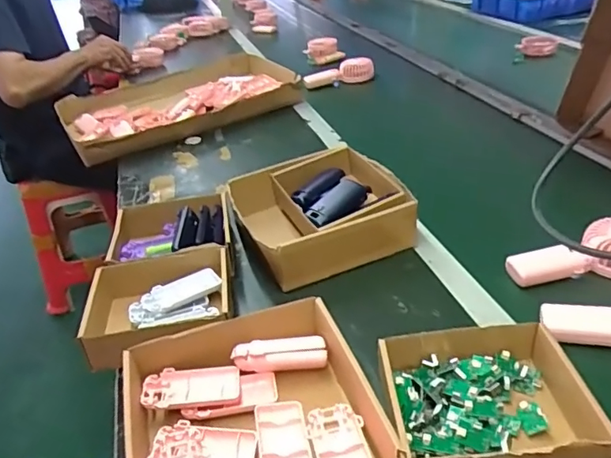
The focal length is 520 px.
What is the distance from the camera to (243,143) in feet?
3.367

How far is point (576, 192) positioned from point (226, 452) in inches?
27.12

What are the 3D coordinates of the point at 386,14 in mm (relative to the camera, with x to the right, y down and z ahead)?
(285, -761, 1872)

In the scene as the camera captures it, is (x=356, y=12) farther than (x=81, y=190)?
Yes

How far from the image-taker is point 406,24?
180.1 cm

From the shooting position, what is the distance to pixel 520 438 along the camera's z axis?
1.554 ft

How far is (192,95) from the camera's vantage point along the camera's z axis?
1172 mm

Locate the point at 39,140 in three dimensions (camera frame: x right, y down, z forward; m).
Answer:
(-0.722, -0.239, 1.396)

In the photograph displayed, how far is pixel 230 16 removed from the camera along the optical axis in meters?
1.750

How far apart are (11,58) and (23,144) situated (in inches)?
12.77

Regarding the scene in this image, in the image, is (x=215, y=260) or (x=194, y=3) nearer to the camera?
(x=215, y=260)

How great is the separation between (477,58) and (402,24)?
1.254 ft

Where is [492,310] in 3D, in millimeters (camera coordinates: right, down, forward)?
(210, 92, 601)

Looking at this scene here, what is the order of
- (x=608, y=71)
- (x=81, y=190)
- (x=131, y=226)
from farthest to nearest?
(x=81, y=190), (x=608, y=71), (x=131, y=226)

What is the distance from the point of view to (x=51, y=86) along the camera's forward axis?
1.235 meters

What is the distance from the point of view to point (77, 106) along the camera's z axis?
1119mm

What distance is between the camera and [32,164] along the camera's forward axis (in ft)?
4.794

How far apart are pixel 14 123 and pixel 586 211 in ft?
4.277

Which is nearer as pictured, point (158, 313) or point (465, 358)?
point (465, 358)

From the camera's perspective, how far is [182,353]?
1.757 ft

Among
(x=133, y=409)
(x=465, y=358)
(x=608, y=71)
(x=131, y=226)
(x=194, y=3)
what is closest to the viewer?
(x=133, y=409)

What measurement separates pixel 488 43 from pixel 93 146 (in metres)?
1.120

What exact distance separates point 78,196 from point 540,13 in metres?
1.459
